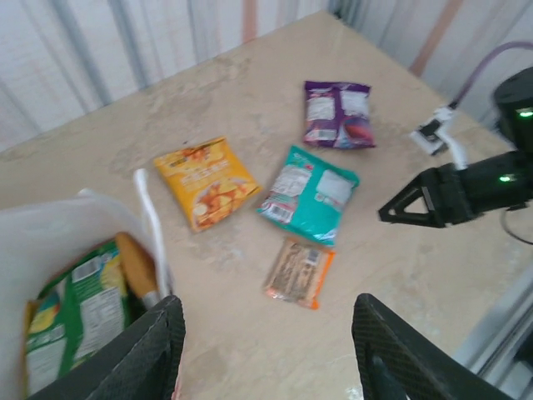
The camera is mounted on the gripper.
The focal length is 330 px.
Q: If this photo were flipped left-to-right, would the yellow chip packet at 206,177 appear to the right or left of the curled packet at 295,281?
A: Right.
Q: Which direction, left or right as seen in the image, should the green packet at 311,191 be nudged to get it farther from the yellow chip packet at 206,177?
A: Right.
